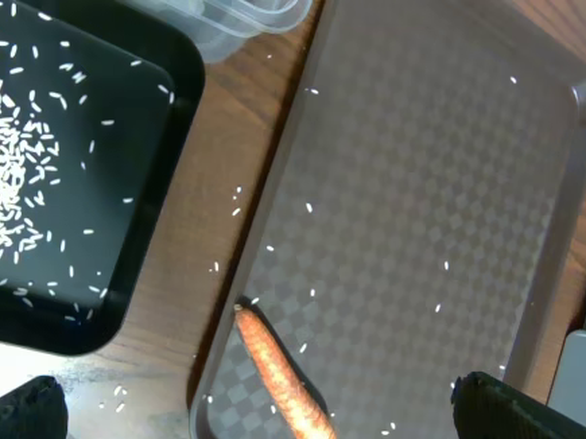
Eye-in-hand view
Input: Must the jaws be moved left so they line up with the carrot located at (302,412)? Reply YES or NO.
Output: NO
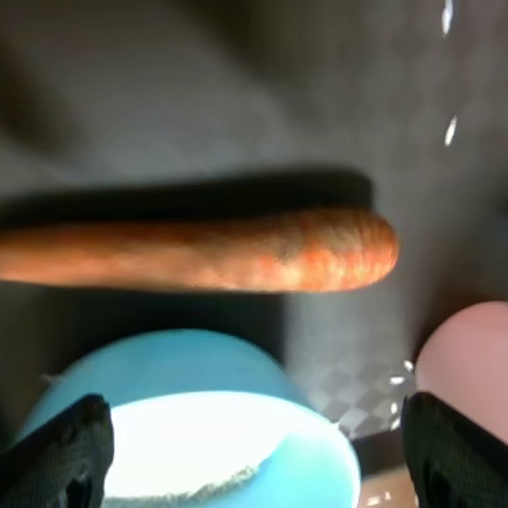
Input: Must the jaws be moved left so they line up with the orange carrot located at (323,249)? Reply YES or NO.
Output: NO
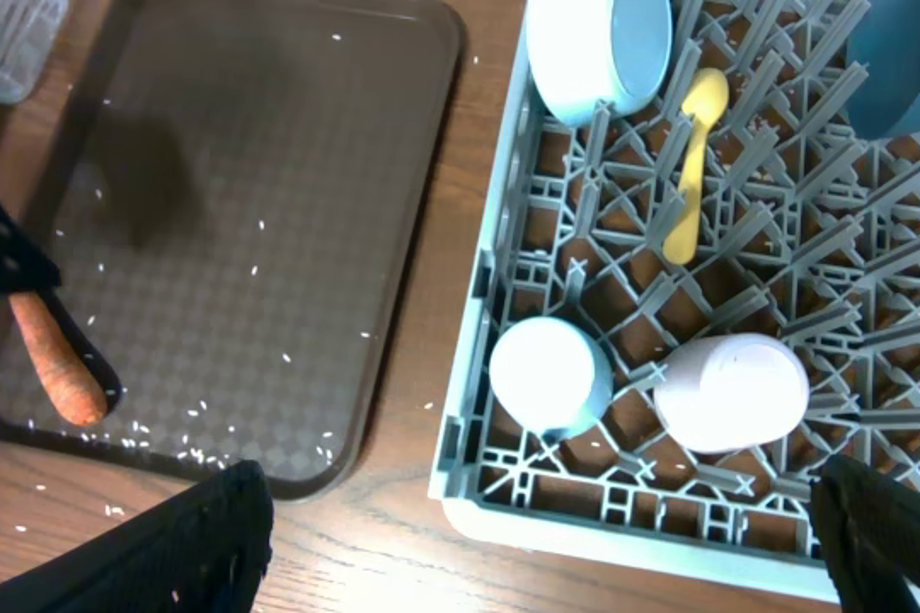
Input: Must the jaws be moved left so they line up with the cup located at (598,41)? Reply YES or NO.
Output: NO
